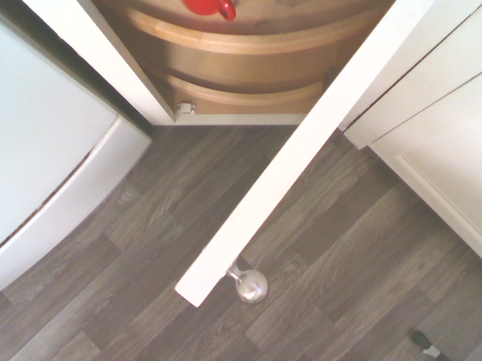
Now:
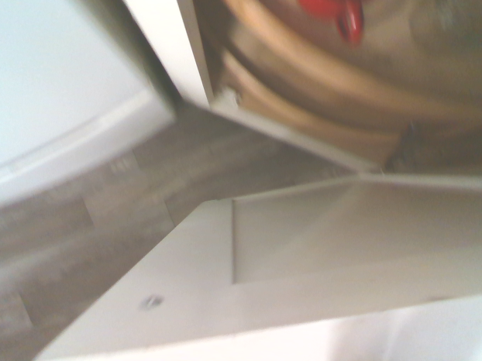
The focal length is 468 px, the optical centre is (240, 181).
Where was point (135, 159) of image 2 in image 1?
[134, 188]
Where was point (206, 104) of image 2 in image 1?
[171, 121]
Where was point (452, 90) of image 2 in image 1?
[316, 26]
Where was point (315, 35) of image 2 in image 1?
[210, 25]
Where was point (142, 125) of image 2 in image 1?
[126, 151]
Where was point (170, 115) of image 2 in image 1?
[146, 141]
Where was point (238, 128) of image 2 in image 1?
[205, 132]
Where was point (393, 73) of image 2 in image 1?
[272, 30]
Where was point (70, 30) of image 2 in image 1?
[47, 75]
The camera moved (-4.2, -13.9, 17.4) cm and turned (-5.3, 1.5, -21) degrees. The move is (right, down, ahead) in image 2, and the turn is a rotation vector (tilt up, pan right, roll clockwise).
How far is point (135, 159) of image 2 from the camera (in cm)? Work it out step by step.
Match in image 1: (134, 188)
Lens distortion: small
With the camera's turn undone = (134, 188) rotated by (5.3, -1.5, 21) degrees = (133, 104)
Shift in y = 104 − 159 = -55 px
Pixels from centre = 104 − 181 = -77 px
Depth = (focal length × move down − pixels from centre × move ahead) ÷ shift = (468 × (-13.9) − (-77) × 17.4) ÷ (-55) = (-6505.2 − (-1339.8)) ÷ (-55) = -5165.4 ÷ (-55) = 93.9 cm
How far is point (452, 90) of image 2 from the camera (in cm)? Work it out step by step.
Match in image 1: (316, 26)
Lens distortion: small
With the camera's turn undone = (316, 26) rotated by (5.3, -1.5, 21) degrees = (366, 15)
Shift in x = 366 − 452 = -86 px
Pixels from centre = 366 − 240 = 126 px
Depth = (focal length × move right − pixels from centre × move ahead) ÷ shift = (468 × (-4.2) − 126 × 17.4) ÷ (-86) = (-1965.6 − 2192.4) ÷ (-86) = -4158 ÷ (-86) = 48.3 cm
